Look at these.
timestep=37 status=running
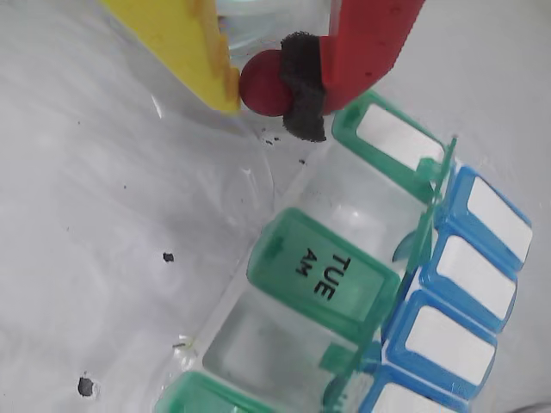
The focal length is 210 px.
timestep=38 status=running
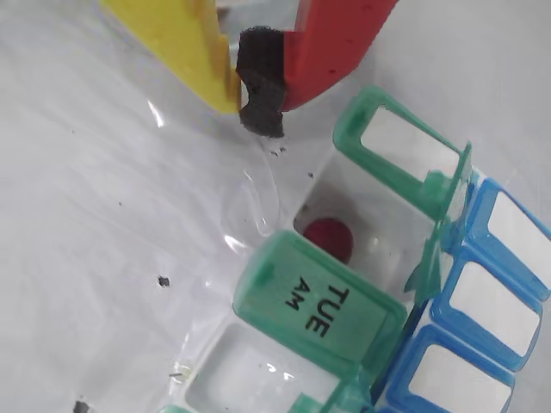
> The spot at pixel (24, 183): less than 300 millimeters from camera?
Yes.
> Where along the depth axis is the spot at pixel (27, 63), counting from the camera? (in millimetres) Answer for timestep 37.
The range from the camera to the spot at pixel (27, 63) is 129 millimeters.
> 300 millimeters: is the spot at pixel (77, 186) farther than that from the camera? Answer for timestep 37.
No.
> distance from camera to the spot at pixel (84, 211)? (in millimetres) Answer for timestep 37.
The spot at pixel (84, 211) lies at roughly 129 millimeters from the camera.
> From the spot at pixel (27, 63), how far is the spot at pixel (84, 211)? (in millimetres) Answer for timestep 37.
Straight-line distance, the spot at pixel (27, 63) to the spot at pixel (84, 211): 102 millimeters.
